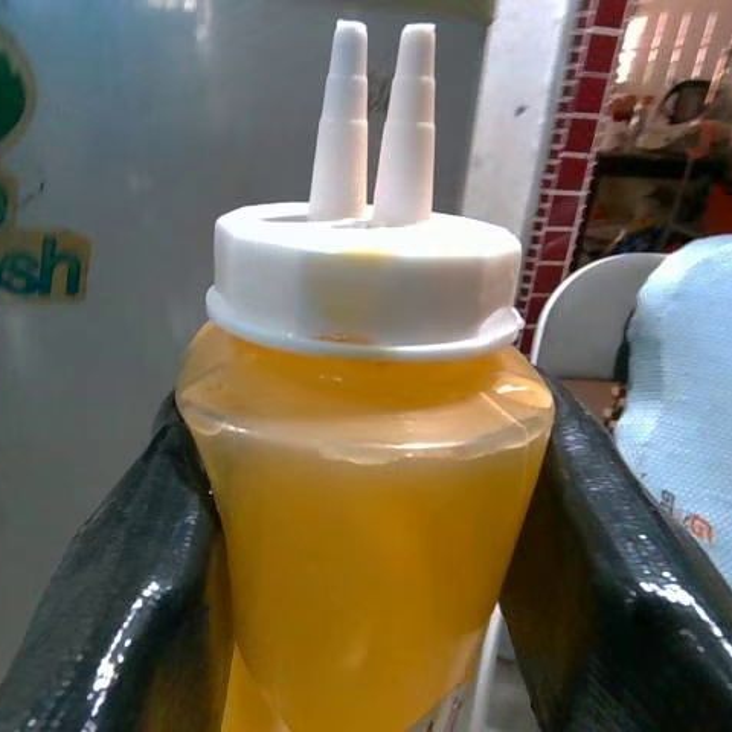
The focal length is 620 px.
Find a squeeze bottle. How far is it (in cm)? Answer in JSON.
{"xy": [368, 415], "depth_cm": 6.1}
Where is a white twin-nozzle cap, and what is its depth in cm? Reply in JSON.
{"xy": [337, 275], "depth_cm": 5.8}
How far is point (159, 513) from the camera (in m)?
0.061
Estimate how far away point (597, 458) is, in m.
0.066
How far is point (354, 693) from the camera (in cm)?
7.3
